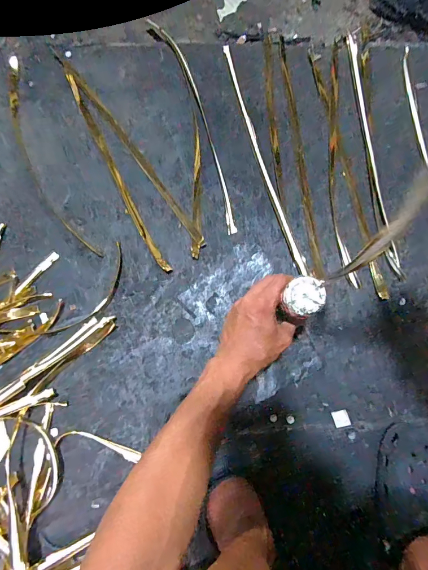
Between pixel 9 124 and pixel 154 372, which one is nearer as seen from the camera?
pixel 154 372

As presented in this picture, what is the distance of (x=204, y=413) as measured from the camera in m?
0.34

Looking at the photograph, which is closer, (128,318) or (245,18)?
(128,318)

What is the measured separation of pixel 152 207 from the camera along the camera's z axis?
0.59m

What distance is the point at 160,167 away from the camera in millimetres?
601

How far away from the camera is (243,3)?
0.67 metres

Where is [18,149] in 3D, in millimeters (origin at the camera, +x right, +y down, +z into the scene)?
(-351, -243, 605)

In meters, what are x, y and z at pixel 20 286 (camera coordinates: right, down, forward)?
(-0.315, 0.002, 0.548)

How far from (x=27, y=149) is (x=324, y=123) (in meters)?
0.53

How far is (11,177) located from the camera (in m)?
0.59

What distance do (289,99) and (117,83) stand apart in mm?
318

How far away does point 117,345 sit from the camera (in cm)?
52.1

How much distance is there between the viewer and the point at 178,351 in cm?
53.1

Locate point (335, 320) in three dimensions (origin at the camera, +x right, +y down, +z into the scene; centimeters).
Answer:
(19.6, 5.8, 54.3)

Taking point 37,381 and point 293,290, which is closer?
point 293,290

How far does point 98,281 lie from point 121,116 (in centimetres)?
30.9

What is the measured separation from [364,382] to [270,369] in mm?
148

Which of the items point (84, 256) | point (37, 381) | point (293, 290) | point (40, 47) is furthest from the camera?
point (40, 47)

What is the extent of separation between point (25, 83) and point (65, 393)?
0.56 meters

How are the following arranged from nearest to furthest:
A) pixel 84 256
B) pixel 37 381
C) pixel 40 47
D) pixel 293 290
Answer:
pixel 293 290
pixel 37 381
pixel 84 256
pixel 40 47

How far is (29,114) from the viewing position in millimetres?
612

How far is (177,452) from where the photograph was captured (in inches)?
12.39

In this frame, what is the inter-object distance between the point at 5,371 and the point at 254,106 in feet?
1.97
